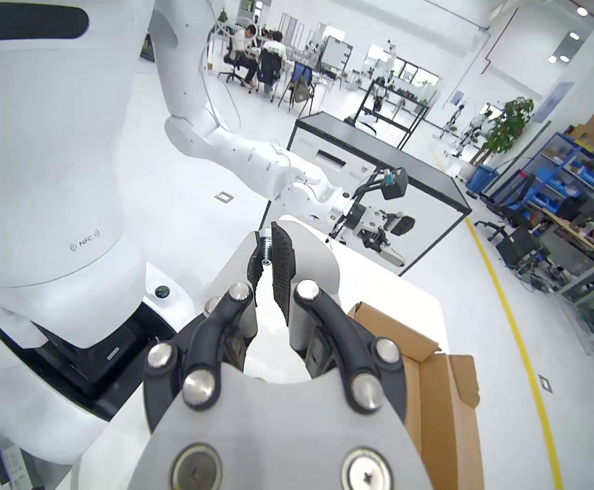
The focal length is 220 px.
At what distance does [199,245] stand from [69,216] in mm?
1205

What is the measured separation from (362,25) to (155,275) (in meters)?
7.212

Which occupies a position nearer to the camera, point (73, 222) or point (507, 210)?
point (73, 222)

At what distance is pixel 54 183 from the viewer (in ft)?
0.751

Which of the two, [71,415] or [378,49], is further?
[378,49]

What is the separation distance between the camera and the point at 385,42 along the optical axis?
5114 millimetres

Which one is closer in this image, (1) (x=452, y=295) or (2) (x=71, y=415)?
(2) (x=71, y=415)

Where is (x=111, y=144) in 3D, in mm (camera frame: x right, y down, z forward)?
(-213, -114, 269)

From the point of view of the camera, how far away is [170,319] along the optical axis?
686 millimetres

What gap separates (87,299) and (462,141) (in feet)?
24.671

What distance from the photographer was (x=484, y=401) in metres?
1.265

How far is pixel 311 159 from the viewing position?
999 mm

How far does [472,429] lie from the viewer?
499 millimetres

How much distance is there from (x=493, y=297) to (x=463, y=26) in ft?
20.373

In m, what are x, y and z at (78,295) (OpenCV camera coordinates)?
(-0.294, 0.085, 0.312)

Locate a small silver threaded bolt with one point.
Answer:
(266, 246)

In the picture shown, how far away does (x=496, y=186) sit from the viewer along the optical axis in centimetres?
455.8

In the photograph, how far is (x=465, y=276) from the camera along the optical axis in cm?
222.6
